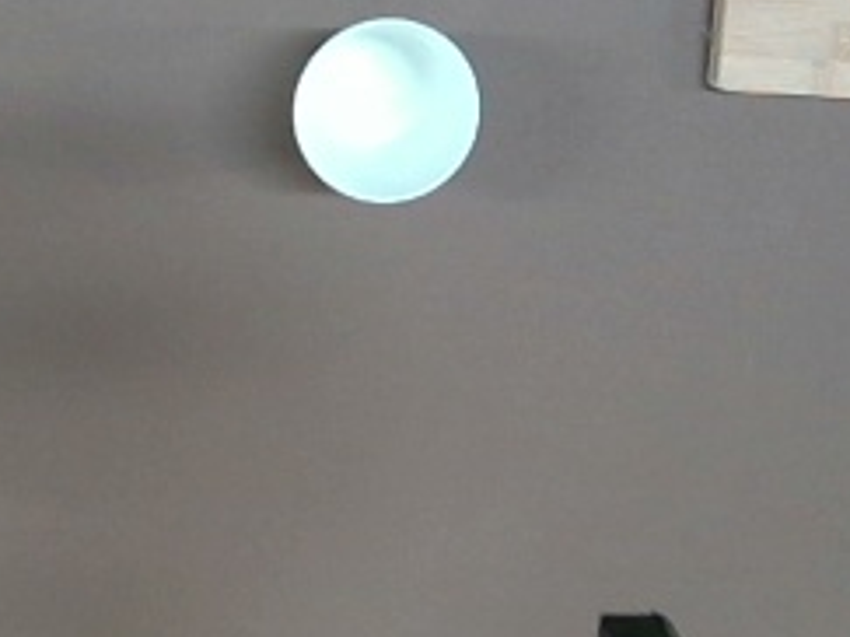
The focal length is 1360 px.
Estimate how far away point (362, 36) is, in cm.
59.5
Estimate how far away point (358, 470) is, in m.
0.668
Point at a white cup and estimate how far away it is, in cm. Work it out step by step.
Location: (386, 96)
Opposite edges: (295, 110), (477, 110)
Size in the image = 477 - 295 = 182 px
Actual size ~ 7.8 cm
Depth = focal length * actual size / size in the image = 1360 * 7.8 / 182 = 58.3 cm
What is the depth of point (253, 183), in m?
0.646
